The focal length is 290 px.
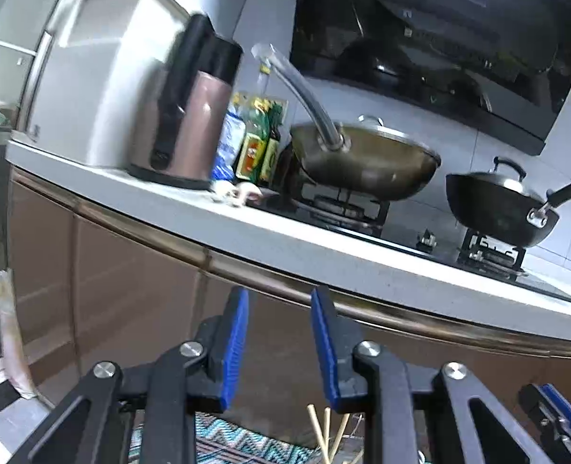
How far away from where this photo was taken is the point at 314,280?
1.099 ft

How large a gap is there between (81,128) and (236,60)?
0.286 m

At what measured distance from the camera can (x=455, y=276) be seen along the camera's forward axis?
33.5 cm

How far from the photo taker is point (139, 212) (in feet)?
1.168

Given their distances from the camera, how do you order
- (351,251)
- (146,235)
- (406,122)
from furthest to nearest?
1. (406,122)
2. (146,235)
3. (351,251)

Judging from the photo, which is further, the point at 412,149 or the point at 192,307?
the point at 412,149

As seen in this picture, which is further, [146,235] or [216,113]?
[216,113]

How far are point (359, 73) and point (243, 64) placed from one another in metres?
0.386

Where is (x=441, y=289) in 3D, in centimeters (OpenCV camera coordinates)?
(18.3, 6.9, 30.4)

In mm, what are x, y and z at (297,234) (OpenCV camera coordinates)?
(13, 3, 334)

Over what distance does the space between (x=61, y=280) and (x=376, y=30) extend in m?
0.937

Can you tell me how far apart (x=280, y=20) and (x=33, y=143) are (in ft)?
2.746

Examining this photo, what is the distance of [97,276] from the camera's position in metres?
0.400

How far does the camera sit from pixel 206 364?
77 mm

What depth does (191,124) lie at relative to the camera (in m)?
0.399

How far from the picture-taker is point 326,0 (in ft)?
1.924

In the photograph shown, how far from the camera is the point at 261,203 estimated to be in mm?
463

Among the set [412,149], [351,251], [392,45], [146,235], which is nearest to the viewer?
[351,251]

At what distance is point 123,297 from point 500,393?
0.621 metres

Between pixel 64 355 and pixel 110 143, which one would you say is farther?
pixel 64 355

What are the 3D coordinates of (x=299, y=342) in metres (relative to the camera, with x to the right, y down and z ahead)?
(0.018, 0.141, 0.354)

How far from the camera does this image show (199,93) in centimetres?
38.8

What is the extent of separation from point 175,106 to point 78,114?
18.9 centimetres
